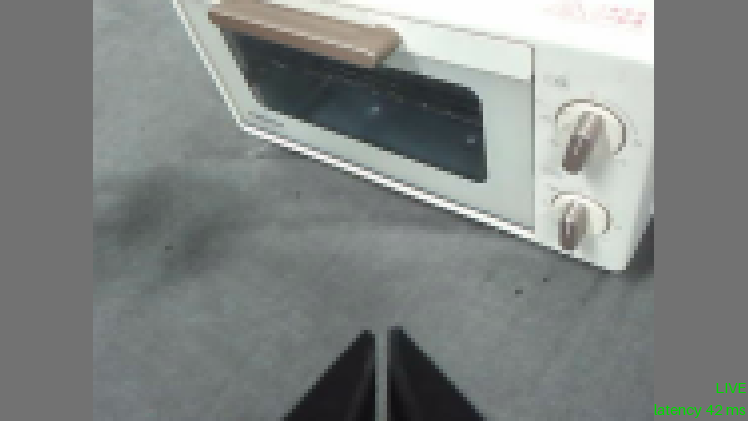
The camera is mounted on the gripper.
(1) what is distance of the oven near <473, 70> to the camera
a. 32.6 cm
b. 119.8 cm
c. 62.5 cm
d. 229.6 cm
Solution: a. 32.6 cm
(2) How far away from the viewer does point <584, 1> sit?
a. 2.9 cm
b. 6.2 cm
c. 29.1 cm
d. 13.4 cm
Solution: c. 29.1 cm
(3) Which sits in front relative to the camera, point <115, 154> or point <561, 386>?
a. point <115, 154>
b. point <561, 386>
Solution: b. point <561, 386>
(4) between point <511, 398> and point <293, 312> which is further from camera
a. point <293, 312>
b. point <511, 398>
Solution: a. point <293, 312>
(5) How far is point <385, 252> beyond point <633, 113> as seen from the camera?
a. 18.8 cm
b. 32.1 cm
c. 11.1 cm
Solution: a. 18.8 cm
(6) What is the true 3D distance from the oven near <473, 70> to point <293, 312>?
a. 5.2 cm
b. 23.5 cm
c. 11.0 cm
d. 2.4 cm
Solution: b. 23.5 cm
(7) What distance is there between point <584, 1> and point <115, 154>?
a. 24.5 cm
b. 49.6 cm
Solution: b. 49.6 cm
